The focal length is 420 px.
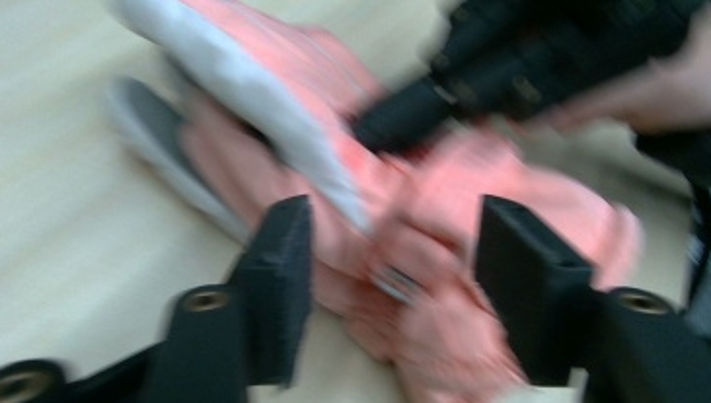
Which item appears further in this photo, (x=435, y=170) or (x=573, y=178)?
(x=573, y=178)

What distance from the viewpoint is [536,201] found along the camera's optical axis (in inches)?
5.50

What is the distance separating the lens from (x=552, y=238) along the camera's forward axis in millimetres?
79

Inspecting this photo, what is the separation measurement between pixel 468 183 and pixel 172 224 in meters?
0.13

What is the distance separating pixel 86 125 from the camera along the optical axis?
0.640ft

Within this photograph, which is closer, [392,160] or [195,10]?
[195,10]

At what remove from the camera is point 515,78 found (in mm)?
152

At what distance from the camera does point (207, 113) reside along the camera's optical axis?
15.5 centimetres

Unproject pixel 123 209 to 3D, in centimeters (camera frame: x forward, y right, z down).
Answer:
(18.2, -10.0, 0.3)

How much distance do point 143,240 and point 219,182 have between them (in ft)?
0.15

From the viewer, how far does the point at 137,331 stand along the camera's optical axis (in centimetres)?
16.2

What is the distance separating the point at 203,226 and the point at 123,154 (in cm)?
5.1

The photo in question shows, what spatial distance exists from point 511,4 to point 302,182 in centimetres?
10.5

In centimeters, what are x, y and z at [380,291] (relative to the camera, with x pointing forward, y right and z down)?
(15.1, 0.9, 3.2)

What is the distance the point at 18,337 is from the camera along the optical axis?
150 mm

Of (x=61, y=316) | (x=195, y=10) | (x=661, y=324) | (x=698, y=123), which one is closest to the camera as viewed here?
(x=661, y=324)

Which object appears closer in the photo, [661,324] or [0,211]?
[661,324]

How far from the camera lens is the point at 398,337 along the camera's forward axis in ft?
0.50

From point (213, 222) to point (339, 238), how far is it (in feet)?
0.25

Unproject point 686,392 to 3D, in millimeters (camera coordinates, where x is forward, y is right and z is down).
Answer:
(50, 40, 23)

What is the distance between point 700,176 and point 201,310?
0.917ft

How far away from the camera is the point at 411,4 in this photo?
320 mm

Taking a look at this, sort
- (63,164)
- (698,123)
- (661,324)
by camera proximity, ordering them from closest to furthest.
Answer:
(661,324) → (63,164) → (698,123)
